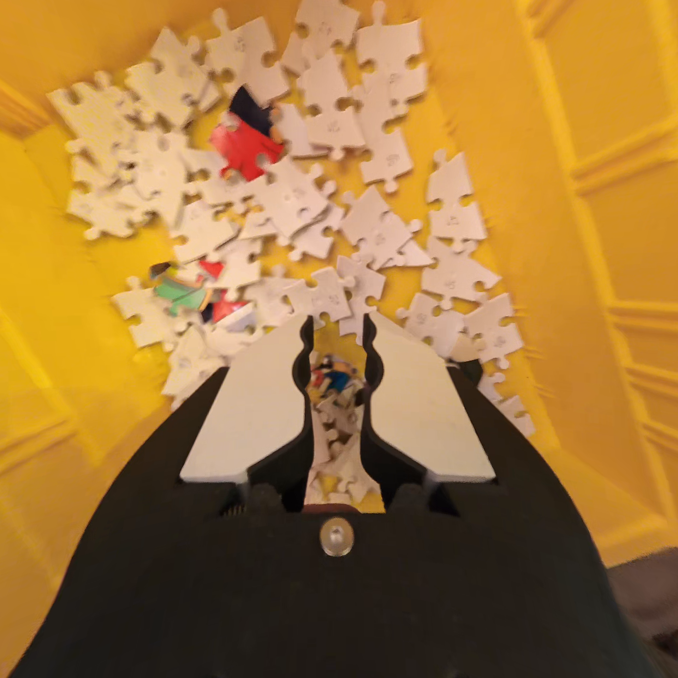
d(the yellow bin at pixel 587,183, the surface at 135,354): 20 centimeters
3D distance between the surface at 670,332 and the surface at 299,204: 14 centimeters
the yellow bin at pixel 587,183 or the surface at 147,81 in front: The yellow bin at pixel 587,183
the surface at 670,332 or the surface at 299,204 farther away: The surface at 299,204
range delta the surface at 407,118 minus the surface at 418,386: 5 centimeters
the surface at 135,354 z distance from camera: 15 centimeters
the surface at 355,430 distance from lens: 16 centimeters
